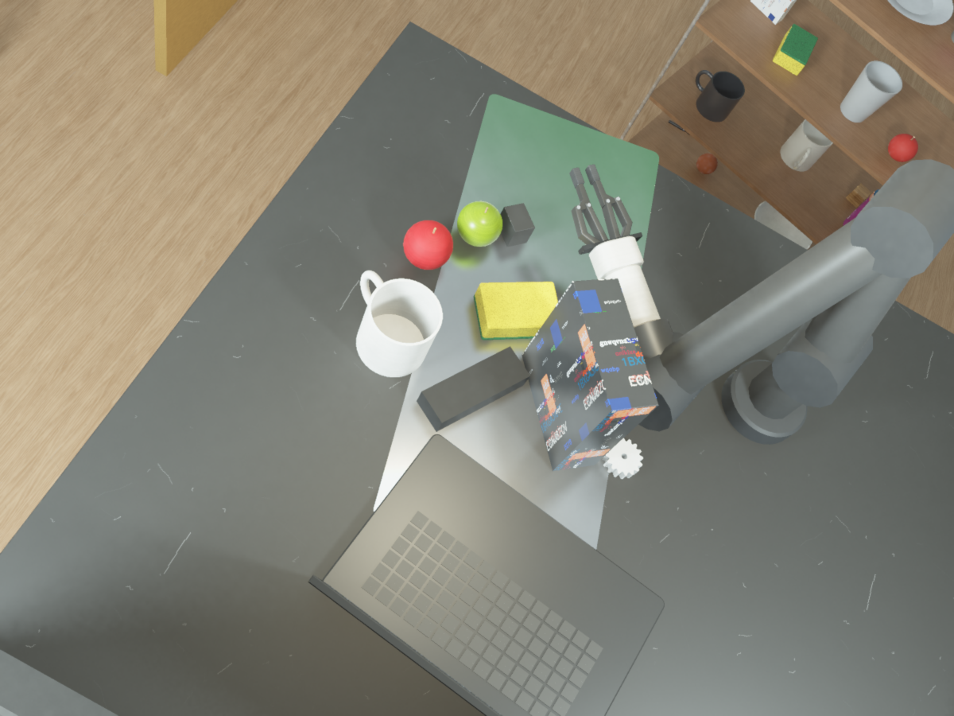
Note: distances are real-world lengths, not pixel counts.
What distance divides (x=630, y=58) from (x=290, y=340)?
201.1cm

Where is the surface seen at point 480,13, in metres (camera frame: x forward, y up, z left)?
(2.848, 0.968, -0.010)

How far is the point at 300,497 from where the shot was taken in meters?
1.151

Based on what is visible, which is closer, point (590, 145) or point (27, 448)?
point (590, 145)

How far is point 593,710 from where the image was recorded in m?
1.122

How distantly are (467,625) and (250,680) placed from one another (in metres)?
0.239

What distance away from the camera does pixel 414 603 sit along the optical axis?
3.673 feet

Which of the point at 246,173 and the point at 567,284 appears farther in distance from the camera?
the point at 246,173

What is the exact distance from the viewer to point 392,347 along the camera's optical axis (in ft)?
3.863

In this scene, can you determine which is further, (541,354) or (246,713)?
(541,354)

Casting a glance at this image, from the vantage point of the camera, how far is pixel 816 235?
244.7 cm

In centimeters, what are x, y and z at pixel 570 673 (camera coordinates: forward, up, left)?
(113.3, -35.3, -10.5)

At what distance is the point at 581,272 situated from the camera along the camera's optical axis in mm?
1391

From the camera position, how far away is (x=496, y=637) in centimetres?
112.7

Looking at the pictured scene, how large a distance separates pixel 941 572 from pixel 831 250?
0.537 meters

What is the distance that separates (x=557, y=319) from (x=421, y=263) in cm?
20.8

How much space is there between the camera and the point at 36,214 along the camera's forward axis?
222.9cm
